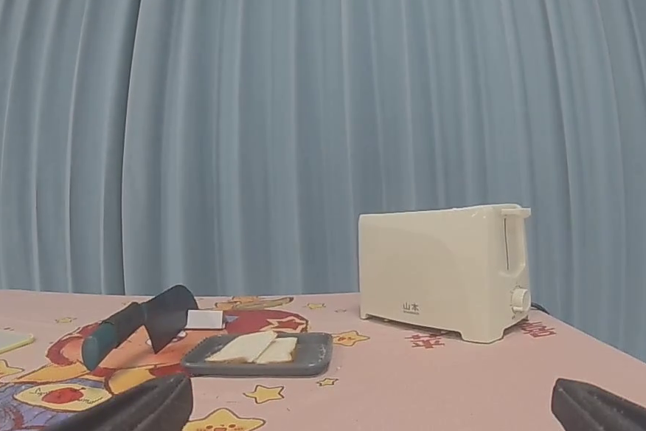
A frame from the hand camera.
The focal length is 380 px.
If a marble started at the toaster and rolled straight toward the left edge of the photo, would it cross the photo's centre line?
yes
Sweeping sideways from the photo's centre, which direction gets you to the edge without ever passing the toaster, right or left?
left
